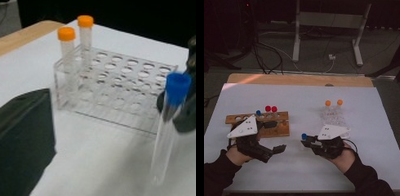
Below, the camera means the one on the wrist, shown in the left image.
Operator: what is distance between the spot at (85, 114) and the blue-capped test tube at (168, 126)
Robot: 0.206 meters
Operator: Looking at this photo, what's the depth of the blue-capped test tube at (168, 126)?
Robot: 0.184 meters
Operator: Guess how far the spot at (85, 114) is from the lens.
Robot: 0.378 meters
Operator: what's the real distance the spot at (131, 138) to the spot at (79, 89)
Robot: 0.096 meters
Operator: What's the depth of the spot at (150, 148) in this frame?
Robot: 0.325 meters
